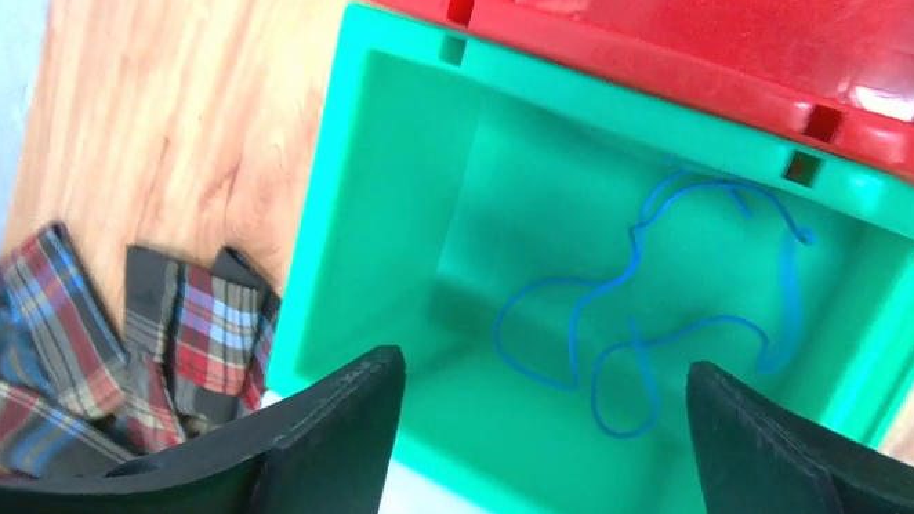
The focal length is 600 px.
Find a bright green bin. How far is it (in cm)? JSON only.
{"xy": [493, 155], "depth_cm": 23.0}
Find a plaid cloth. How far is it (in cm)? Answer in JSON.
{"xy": [61, 395], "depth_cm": 32.8}
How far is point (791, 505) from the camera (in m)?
0.086
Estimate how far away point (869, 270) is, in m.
0.176
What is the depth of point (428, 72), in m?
0.182
